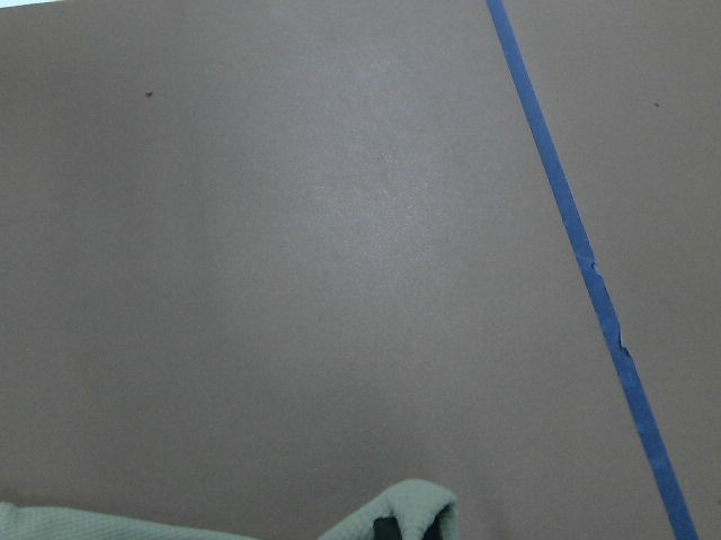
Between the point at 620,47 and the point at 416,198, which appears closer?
the point at 416,198

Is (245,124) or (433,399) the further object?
(245,124)

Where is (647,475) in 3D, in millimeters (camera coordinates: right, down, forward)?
(130, 95, 237)

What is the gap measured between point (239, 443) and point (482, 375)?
0.117m

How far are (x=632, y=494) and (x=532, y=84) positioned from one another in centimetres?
22.6

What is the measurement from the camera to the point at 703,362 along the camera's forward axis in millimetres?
256

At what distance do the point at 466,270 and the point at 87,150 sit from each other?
0.214 meters

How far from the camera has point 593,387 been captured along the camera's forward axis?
25.0cm

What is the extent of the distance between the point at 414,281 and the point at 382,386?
5.5cm

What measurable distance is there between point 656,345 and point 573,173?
101mm

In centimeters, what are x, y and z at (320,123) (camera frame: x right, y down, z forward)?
(-2.4, -8.3, 29.6)

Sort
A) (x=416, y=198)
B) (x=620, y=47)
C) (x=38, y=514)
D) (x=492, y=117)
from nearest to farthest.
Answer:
(x=38, y=514)
(x=416, y=198)
(x=492, y=117)
(x=620, y=47)

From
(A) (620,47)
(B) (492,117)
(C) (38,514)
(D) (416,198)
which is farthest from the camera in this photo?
(A) (620,47)

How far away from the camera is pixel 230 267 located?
10.33 inches

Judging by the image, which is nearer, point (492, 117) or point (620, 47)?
point (492, 117)

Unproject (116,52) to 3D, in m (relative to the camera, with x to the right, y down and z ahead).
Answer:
(-0.145, -0.128, 0.306)

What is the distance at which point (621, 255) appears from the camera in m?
0.275

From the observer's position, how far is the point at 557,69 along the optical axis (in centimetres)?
31.6

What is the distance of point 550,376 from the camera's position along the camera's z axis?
0.251 metres

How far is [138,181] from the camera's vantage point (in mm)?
278

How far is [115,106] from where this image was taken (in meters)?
0.293

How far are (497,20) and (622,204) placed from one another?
14.0cm

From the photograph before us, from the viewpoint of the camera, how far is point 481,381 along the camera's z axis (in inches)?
9.78
